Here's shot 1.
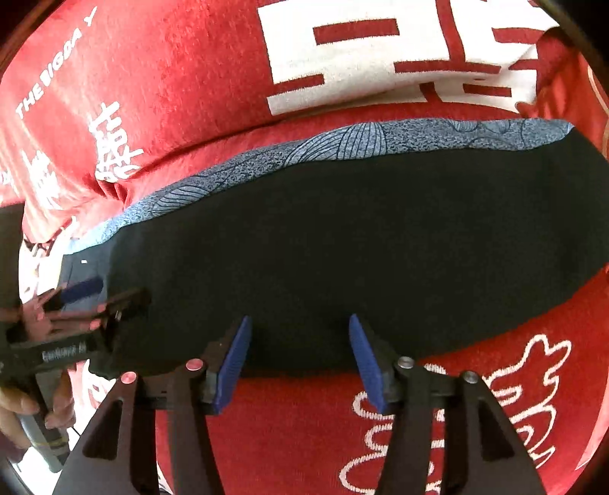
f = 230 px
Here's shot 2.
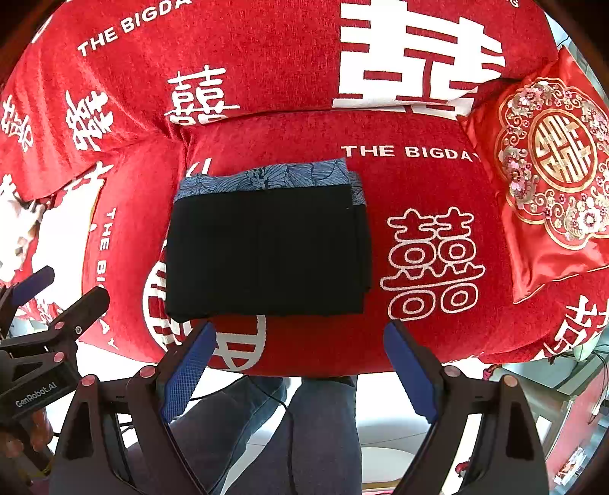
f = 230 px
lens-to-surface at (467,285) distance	31.2 cm
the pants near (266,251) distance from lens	28.2 cm
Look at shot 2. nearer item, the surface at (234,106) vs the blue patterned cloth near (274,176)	The blue patterned cloth near (274,176)
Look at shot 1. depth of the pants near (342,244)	14.6 cm
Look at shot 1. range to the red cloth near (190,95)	18.4 cm
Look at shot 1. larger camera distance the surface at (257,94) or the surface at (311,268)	The surface at (257,94)
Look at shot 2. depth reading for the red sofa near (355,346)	33.4 cm
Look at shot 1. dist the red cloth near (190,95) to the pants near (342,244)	22.0 cm
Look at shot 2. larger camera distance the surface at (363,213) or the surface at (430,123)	The surface at (430,123)
